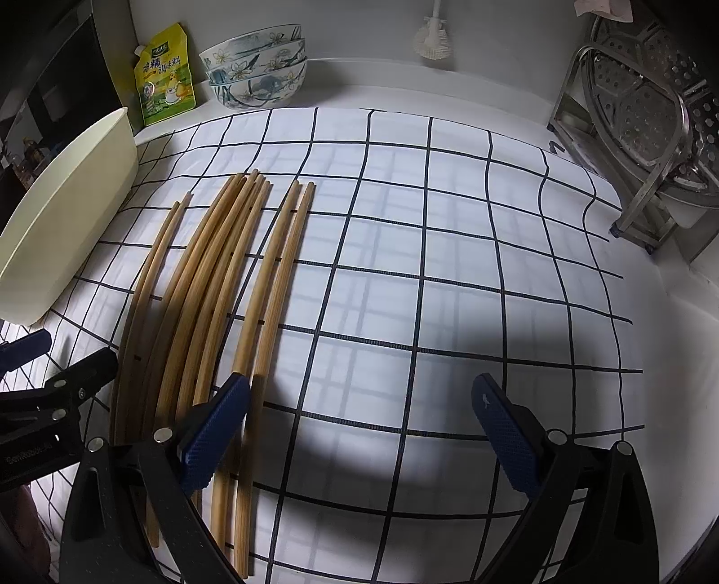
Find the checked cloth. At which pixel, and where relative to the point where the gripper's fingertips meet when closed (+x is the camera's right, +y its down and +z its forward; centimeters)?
[449,269], offset (4.8, -5.7, 1.7)

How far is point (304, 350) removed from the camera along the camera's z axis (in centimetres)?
12.7

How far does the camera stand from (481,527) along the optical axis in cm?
8.6

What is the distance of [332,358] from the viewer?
0.125 meters

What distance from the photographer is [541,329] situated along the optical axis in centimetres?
12.9

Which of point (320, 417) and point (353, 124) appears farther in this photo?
point (353, 124)

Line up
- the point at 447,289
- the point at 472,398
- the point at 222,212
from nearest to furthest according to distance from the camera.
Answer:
the point at 472,398
the point at 447,289
the point at 222,212

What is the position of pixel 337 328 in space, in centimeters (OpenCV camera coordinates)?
(-1.2, 1.1, 13.2)

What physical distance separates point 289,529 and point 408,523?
0.052 metres

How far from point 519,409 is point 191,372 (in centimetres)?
14.3

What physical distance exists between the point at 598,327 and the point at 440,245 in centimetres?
11.9

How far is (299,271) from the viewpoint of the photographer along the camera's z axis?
0.146m

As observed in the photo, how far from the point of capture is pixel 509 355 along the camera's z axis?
4.86 inches

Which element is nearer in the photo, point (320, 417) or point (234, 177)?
point (320, 417)

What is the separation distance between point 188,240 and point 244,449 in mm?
139

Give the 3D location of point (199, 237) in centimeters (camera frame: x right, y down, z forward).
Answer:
(-10.4, -4.4, 15.3)

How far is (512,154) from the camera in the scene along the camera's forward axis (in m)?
0.161

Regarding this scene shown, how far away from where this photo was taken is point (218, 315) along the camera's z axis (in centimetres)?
13.0
